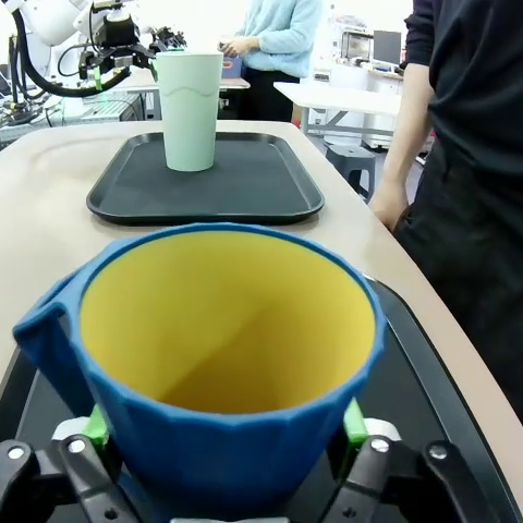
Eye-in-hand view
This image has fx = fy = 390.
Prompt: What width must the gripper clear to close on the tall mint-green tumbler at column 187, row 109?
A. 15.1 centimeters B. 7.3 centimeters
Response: B

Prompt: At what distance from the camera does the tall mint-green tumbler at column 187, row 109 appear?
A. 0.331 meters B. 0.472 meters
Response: B

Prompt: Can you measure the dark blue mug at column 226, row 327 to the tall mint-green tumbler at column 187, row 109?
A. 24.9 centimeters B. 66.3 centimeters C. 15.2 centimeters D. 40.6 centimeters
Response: D

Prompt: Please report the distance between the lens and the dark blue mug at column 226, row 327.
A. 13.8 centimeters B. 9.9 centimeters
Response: A

